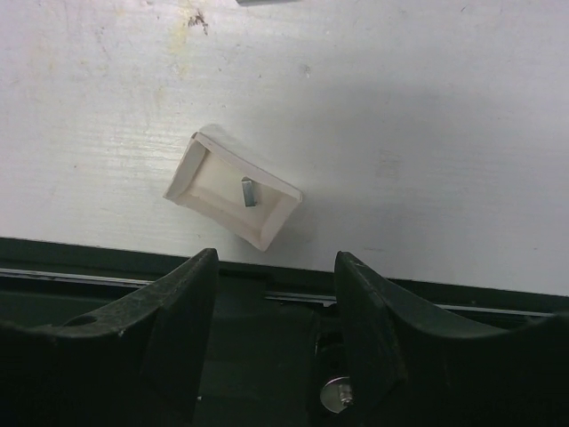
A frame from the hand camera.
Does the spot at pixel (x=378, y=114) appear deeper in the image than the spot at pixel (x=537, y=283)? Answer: no
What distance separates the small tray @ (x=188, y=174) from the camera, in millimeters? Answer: 157 mm
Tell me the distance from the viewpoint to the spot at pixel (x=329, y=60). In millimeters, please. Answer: 139 mm
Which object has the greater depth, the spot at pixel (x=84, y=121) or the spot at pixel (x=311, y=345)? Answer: the spot at pixel (x=311, y=345)
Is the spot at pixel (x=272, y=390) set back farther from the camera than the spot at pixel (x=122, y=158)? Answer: yes
